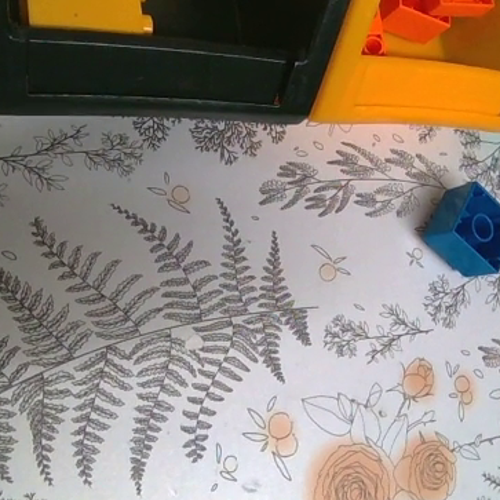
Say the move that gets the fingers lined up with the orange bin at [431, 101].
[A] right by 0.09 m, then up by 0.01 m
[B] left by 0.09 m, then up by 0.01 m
[A] right by 0.09 m, then up by 0.01 m

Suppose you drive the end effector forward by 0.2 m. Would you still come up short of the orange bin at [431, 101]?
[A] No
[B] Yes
[A] No

